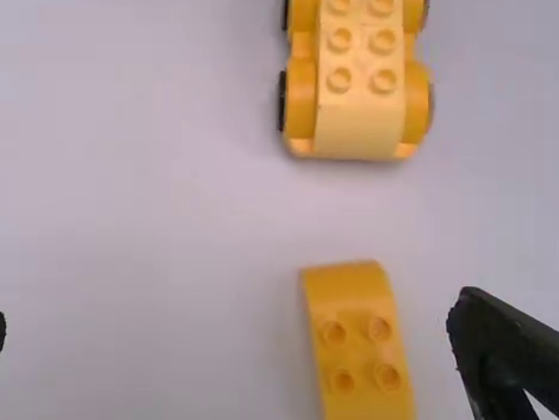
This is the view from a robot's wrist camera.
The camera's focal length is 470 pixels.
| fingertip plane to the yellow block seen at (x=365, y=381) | 0.041 m. |
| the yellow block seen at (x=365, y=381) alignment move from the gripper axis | 0.051 m right, then 0.076 m down. |
